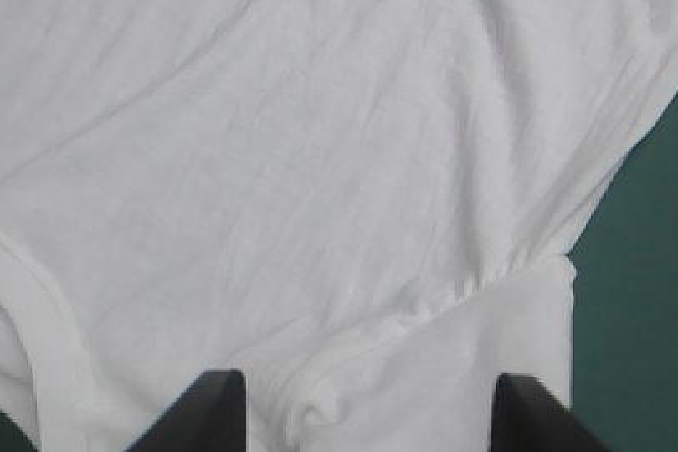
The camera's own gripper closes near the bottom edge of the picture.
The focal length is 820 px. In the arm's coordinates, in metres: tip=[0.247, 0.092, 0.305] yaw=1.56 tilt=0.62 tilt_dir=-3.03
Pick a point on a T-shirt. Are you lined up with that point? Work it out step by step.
T-shirt: pixel (245, 71)
Where the gripper would land, going straight down: (406, 432)
Gap right in the image ≈ -0.077 m
Gap up in the image ≈ 0.162 m
Image right, in the arm's axes = (cos(yaw), sin(yaw)) = (cos(1.56), sin(1.56)) = (0.011, 1.000)
Image up, in the arm's axes = (-sin(yaw), cos(yaw)) = (-1.000, 0.011)
Move = gap right × image right + gap up × image up = -0.077 × (0.011, 1.000) + 0.162 × (-1.000, 0.011) = (-0.163, -0.075) m
Target = tip + move = (0.247, 0.092) + (-0.163, -0.075) = (0.084, 0.017) m
Distance to move = √((-0.163)² + (-0.075)²) = 0.179 m
Lined up (within 0.02 m)? 0.179 ≥ 0.02, so no
